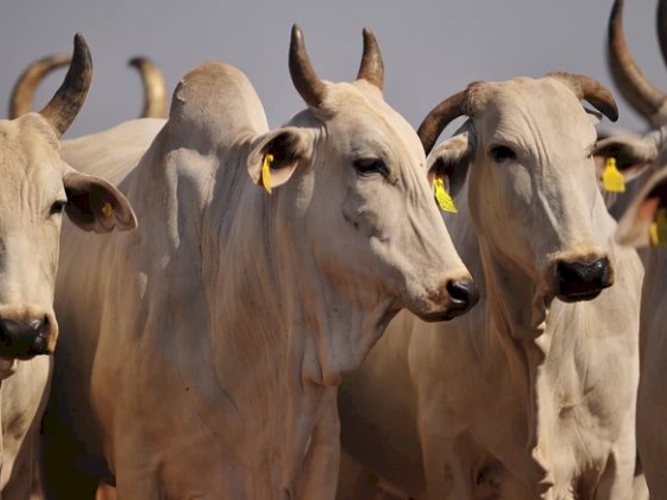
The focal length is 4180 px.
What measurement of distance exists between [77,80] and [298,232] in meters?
1.37

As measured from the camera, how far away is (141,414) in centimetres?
1886

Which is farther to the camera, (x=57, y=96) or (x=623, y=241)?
(x=57, y=96)

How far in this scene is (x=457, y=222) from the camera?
69.4 feet

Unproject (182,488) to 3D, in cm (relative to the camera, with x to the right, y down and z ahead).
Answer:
(-68, 107, 1873)

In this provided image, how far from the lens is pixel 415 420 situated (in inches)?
859

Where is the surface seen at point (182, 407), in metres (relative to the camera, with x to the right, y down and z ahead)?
(-0.67, 0.70, 18.69)

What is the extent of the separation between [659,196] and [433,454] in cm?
497

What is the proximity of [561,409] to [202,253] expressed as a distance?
1.93 m

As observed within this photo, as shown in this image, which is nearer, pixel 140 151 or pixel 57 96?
pixel 57 96

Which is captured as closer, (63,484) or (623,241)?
(623,241)

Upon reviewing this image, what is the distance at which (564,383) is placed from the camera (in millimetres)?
19893

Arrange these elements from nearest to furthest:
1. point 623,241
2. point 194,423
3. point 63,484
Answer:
point 623,241 < point 194,423 < point 63,484

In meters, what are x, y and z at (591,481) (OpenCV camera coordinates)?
(1.24, 1.12, 20.16)

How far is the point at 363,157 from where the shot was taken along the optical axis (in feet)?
59.0

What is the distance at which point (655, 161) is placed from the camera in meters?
19.8

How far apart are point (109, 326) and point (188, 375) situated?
0.88 meters

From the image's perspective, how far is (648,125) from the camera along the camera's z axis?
20.3 meters

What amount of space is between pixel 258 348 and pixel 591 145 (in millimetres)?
1797

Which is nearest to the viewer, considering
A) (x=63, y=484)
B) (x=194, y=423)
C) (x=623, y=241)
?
(x=623, y=241)

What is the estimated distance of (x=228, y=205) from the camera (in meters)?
19.4

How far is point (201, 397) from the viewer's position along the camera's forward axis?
734 inches

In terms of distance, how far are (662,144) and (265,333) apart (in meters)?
2.38
